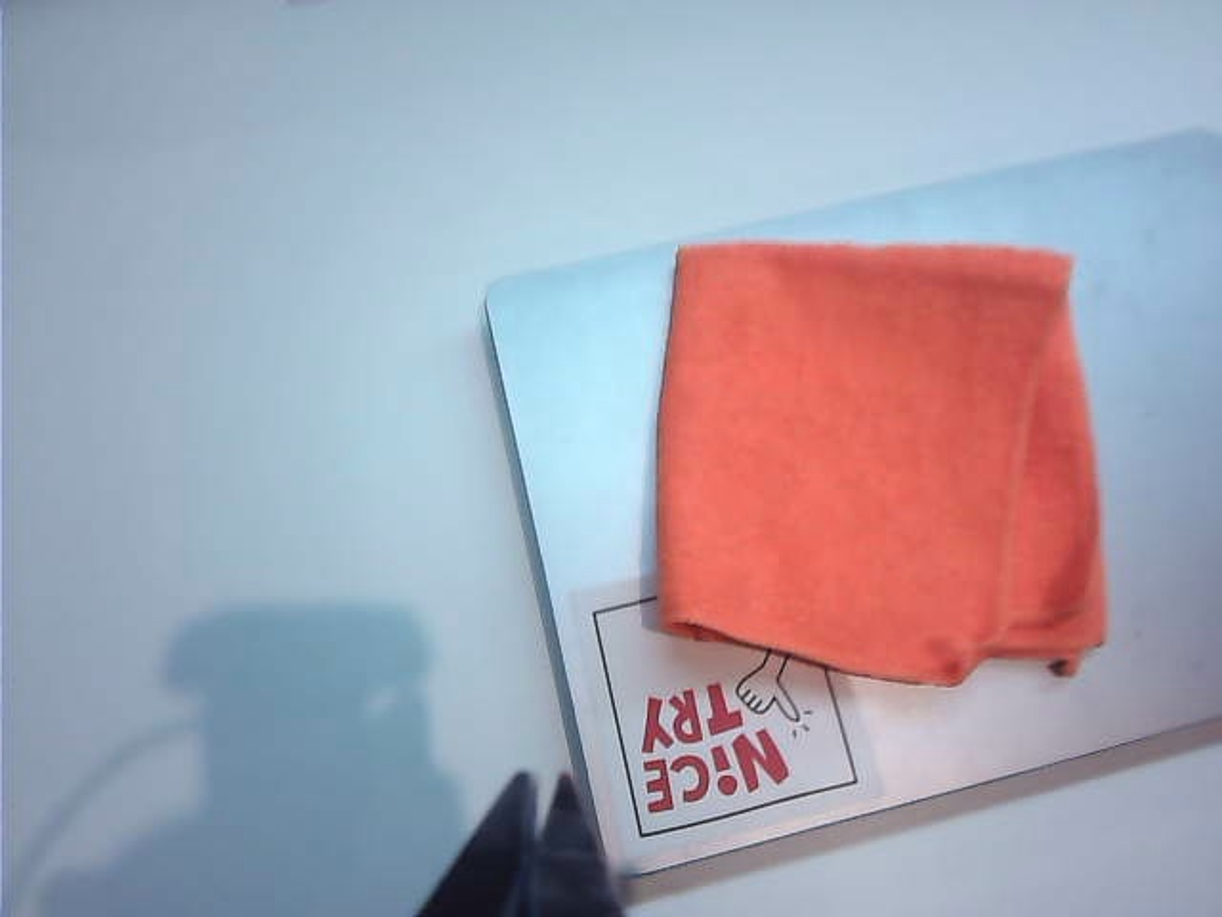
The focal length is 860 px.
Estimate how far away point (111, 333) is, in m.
0.365
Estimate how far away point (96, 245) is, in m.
0.378
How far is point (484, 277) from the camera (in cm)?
37.5
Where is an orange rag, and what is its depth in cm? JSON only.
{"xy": [879, 461], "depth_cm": 31.0}
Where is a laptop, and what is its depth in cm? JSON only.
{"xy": [575, 365], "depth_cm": 33.8}
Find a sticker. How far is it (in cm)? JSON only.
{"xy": [716, 723], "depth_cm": 30.0}
